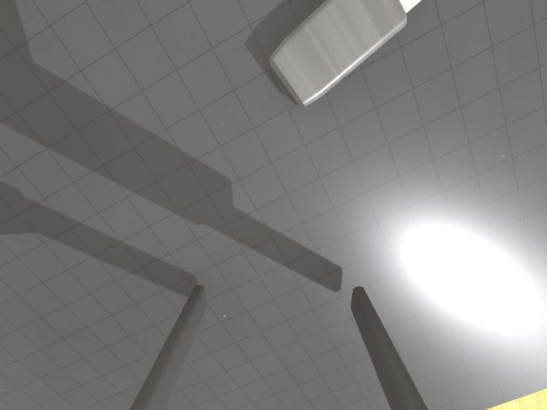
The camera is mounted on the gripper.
depth from camera for the plug @ [335, 43]

about 0.065 metres

depth from camera for point [402, 321]

about 0.108 metres

depth from camera for point [474, 43]

about 0.074 metres

depth from camera for point [508, 173]

about 0.088 metres

depth from camera for point [69, 251]

about 0.092 metres

depth from camera for point [436, 389]

about 0.123 metres

Any idea how far the plug @ [335, 43] is from point [69, 251]?

about 0.120 metres

